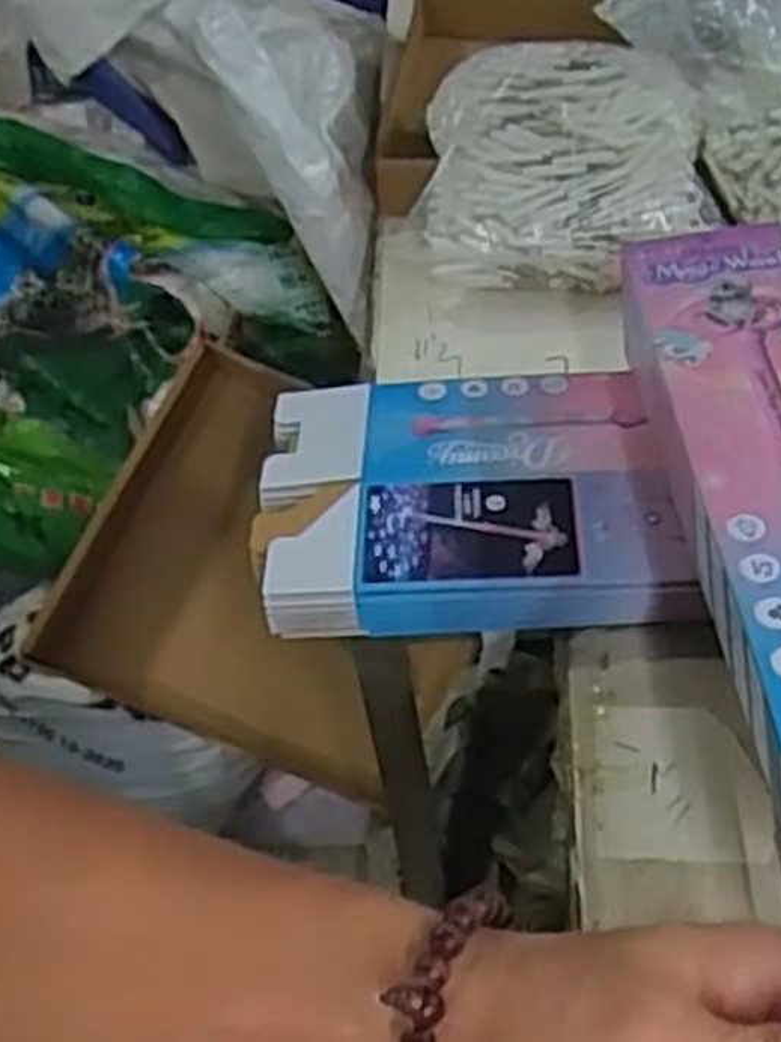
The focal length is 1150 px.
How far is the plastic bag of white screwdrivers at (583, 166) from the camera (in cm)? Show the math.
Opposite edges: (409, 214), (720, 216)
Real size ≈ 26.7 cm
Apparent size = √((720 - 409)² + (216 - 214)²) = 311 px
Depth = focal length · real size / apparent size = 1150 · 26.7 / 311 = 98.7 cm
